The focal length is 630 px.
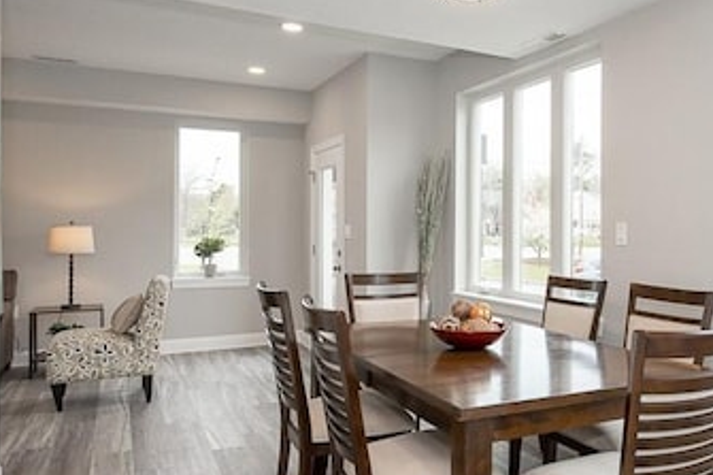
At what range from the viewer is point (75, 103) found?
6437 millimetres

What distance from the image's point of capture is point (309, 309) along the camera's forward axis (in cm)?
221

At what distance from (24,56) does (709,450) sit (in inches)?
246

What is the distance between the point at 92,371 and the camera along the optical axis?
16.3 feet

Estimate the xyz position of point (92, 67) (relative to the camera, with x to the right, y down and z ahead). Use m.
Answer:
(-2.34, -1.57, 6.42)

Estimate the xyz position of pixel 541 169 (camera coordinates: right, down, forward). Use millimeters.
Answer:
(1325, -488, 4344)

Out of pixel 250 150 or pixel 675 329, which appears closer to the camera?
pixel 675 329

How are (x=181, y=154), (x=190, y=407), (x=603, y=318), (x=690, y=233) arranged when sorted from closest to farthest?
1. (x=690, y=233)
2. (x=603, y=318)
3. (x=190, y=407)
4. (x=181, y=154)

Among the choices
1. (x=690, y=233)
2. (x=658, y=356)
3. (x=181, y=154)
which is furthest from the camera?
(x=181, y=154)

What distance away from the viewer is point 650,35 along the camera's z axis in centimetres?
315

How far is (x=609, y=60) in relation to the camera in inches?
136

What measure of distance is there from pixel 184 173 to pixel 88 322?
1.72 m

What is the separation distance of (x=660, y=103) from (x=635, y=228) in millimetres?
687

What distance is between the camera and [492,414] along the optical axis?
174cm

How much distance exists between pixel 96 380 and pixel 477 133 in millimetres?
3529

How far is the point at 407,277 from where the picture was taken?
3939 millimetres

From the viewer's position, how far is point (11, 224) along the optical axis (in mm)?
6559

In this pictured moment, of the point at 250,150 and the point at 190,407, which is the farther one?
the point at 250,150

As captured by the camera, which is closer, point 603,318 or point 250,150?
point 603,318

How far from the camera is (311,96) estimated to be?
7060mm

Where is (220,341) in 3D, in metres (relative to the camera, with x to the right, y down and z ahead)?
(-1.38, 1.11, 7.13)

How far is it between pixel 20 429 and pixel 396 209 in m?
2.99

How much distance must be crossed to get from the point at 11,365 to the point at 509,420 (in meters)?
5.84
